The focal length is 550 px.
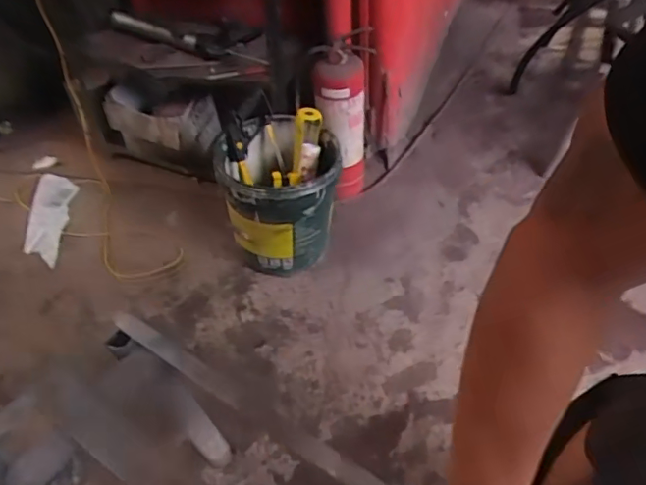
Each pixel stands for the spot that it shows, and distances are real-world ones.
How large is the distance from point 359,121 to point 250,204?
0.415 meters

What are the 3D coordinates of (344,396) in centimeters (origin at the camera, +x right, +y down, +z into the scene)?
(4.5, 33.0, 118.9)

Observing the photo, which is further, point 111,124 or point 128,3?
point 111,124

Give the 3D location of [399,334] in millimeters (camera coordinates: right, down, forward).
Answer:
(180, 218, 1314)

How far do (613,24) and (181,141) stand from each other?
1327 millimetres

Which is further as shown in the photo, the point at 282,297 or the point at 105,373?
the point at 282,297

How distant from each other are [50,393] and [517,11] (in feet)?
8.400

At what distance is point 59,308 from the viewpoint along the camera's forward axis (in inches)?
55.84

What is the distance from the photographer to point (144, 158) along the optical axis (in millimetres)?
1700

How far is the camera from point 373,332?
1.317 m

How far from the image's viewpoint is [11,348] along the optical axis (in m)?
1.317

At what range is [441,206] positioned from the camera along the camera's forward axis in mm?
1582

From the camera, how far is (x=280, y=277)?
55.80 inches

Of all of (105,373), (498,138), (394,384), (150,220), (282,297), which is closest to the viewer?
(105,373)

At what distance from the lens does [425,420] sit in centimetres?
116.7

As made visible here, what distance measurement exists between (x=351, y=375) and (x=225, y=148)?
2.011 feet

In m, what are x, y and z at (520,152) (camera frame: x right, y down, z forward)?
(0.618, -0.281, 1.733)

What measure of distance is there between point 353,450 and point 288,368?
228 millimetres

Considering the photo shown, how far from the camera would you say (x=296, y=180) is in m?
1.373

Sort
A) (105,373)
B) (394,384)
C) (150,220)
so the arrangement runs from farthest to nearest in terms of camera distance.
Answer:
(150,220), (394,384), (105,373)

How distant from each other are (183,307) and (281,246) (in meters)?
0.280

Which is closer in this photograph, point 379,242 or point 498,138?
point 379,242

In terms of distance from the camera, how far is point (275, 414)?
113.5 centimetres
